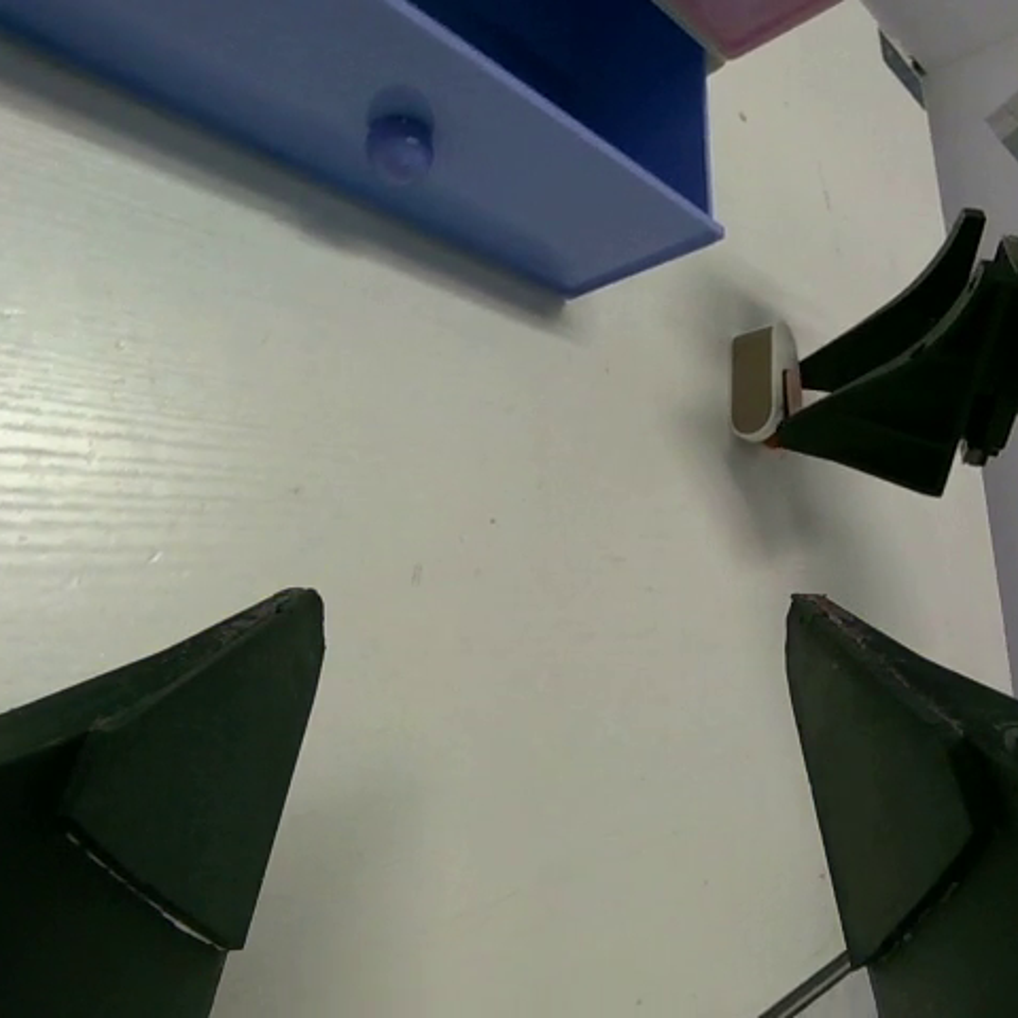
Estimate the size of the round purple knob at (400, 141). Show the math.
Physical size: about 1.8 cm
Opposite edges: (400, 115), (400, 183)
Size in the image = 183 - 115 = 68 px
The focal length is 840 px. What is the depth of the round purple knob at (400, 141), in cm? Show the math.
Distance = focal length * physical size / size in the image = 840 * 1.8 / 68 = 22.2 cm
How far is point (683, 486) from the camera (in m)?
0.39
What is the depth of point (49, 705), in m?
0.09
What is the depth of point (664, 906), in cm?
34.0
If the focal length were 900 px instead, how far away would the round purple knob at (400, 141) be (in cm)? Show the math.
Distance = focal length * physical size / size in the image = 900 * 1.8 / 68 = 23.8 cm
